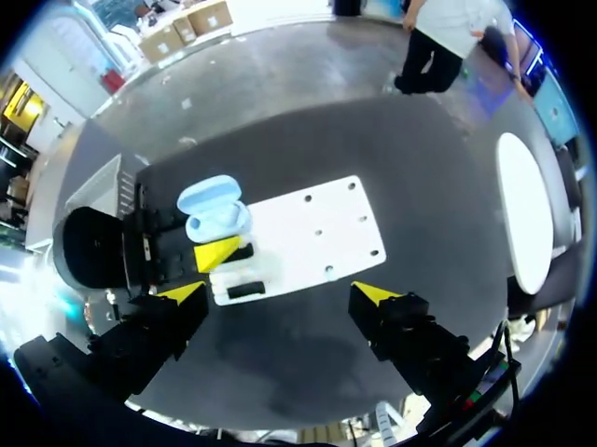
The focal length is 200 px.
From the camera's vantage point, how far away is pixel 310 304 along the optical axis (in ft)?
0.97

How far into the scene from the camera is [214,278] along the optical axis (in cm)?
31.4

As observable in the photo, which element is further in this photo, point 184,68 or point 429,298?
point 184,68

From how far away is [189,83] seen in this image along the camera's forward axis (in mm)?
1499

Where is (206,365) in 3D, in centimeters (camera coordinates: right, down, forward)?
(-15.6, 28.8, 27.9)

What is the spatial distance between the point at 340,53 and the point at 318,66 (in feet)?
1.19

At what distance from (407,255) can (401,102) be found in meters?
0.38

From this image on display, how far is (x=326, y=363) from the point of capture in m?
0.27

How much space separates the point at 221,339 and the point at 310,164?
36.0cm

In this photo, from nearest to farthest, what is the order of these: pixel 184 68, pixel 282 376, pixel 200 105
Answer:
pixel 282 376, pixel 200 105, pixel 184 68

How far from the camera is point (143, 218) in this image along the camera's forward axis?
0.15 meters

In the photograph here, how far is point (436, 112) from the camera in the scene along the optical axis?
1.200 feet

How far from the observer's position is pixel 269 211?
0.33 m

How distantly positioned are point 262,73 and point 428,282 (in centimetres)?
183.4

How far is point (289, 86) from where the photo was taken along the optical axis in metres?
1.31

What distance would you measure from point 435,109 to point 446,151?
146mm

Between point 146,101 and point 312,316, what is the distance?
259.1cm

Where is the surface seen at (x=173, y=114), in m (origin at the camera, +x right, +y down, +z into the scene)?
(-1.045, -0.952, 1.410)

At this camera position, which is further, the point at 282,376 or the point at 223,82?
the point at 223,82

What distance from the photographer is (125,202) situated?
1.062 feet

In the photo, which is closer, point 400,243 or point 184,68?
point 400,243

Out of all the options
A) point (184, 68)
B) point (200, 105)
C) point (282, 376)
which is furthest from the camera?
point (184, 68)

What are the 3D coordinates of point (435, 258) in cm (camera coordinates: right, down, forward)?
(28.0, 7.8, 29.2)
